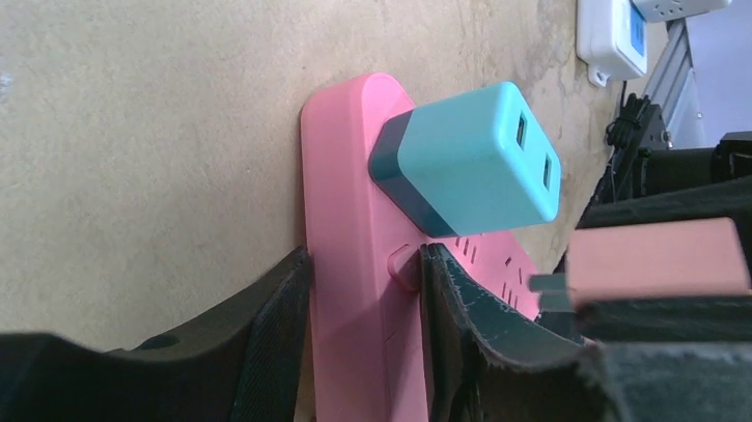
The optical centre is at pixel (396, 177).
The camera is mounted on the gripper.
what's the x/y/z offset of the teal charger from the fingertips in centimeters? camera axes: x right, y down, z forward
(2.6, -2.7, -2.9)

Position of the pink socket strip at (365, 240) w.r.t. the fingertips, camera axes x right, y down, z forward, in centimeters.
(-0.1, -0.5, -1.4)

